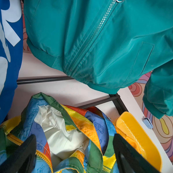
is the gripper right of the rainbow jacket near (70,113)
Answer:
Yes
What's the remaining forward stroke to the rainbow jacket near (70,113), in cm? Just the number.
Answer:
14.1
